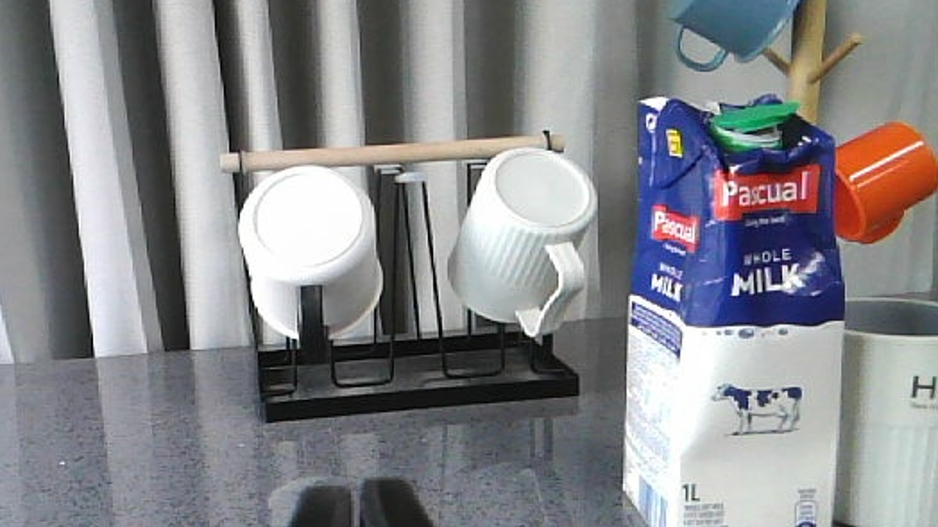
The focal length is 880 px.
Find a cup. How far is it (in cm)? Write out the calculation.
Position in the image: (516, 264)
Edges: (498, 322), (560, 156)
Span in the image = √((560 − 498)² + (322 − 156)²) = 177 px
Actual span ≈ 11.9 cm
Depth = focal length × actual span / span in the image = 880 × 11.9 / 177 = 59.2 cm
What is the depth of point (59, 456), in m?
0.553
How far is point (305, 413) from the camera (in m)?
0.596
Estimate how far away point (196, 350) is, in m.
0.778
